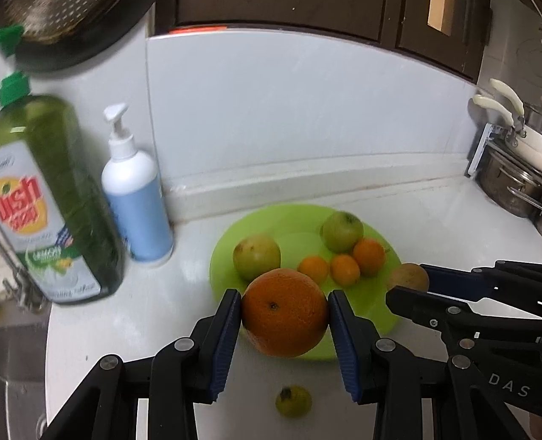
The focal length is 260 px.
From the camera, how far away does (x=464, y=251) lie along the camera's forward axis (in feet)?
1.095

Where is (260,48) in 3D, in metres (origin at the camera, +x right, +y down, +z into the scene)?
(-0.015, -0.204, 0.261)

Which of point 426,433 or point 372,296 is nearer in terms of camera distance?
point 426,433

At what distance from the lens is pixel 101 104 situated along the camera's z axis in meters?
0.231

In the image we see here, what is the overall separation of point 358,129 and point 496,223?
1.231ft

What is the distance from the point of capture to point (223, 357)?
78 millimetres

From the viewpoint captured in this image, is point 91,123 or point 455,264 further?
point 455,264

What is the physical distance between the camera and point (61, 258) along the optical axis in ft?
0.610

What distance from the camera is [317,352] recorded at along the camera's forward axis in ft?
0.661

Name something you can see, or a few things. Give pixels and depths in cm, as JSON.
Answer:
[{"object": "large orange", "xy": [285, 313], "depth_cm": 10.2}, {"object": "small green fruit", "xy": [293, 401], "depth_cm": 16.1}]

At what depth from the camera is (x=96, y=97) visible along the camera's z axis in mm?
223

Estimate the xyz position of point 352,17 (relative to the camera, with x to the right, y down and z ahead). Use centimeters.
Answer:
(12.7, -33.5, 31.7)

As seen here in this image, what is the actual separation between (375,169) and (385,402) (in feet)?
1.436

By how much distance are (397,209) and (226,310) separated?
39.1 centimetres

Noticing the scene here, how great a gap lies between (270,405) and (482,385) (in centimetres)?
18.2

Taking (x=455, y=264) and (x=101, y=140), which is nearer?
(x=101, y=140)

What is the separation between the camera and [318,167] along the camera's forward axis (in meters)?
0.398

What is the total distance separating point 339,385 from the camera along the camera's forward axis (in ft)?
0.628
